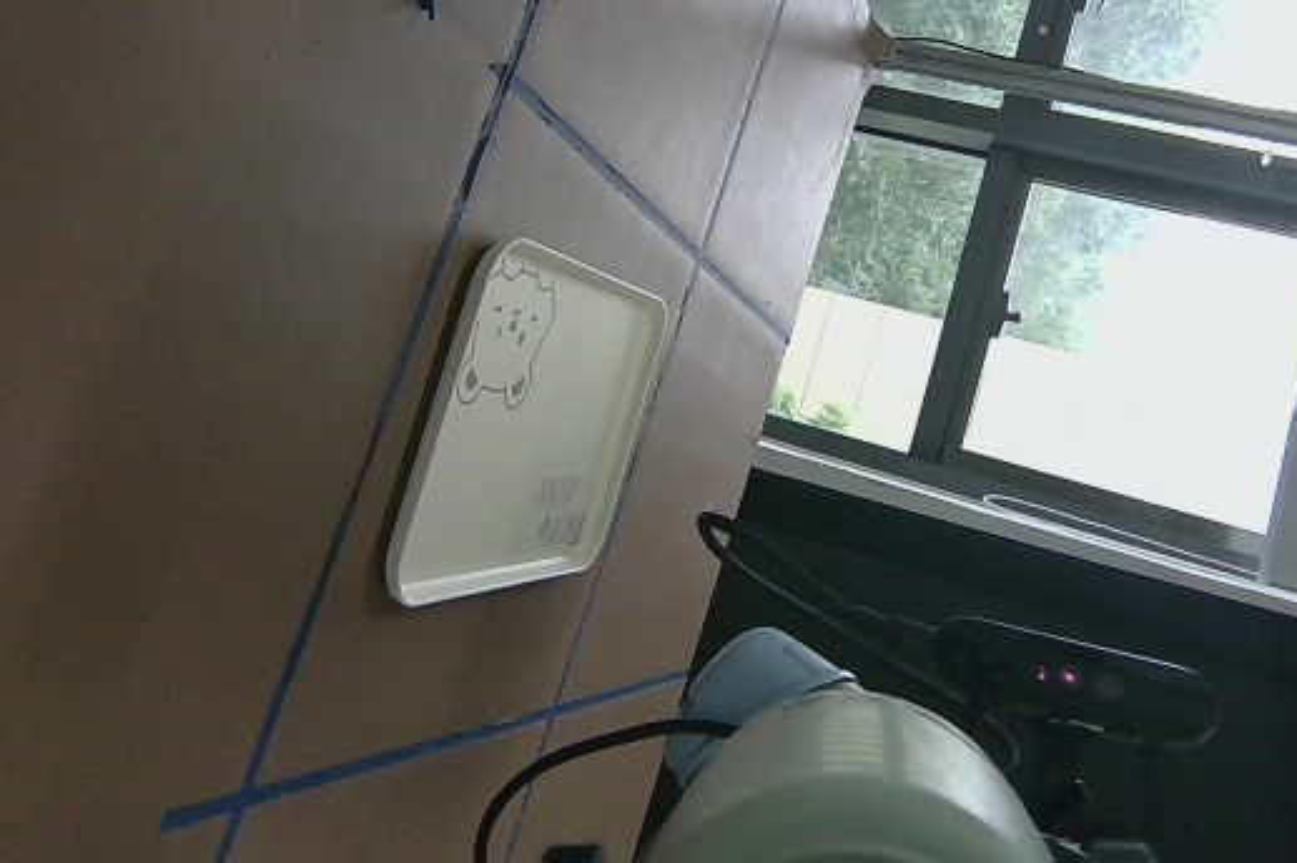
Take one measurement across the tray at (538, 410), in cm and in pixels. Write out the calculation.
Physical size ≈ 22.2 cm
Edges: (481, 591), (582, 265)
Size in the image = √((582 - 481)² + (591 - 265)²) = 341 px
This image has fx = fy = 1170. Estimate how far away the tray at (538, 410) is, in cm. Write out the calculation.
Distance from the camera = focal length · physical size / size in the image = 1170 · 22.2 / 341 = 76.2 cm
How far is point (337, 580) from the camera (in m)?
0.607
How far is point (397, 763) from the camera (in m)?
0.716
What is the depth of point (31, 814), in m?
0.444
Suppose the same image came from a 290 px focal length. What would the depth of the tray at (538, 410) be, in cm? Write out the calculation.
Distance from the camera = focal length · physical size / size in the image = 290 · 22.2 / 341 = 18.9 cm
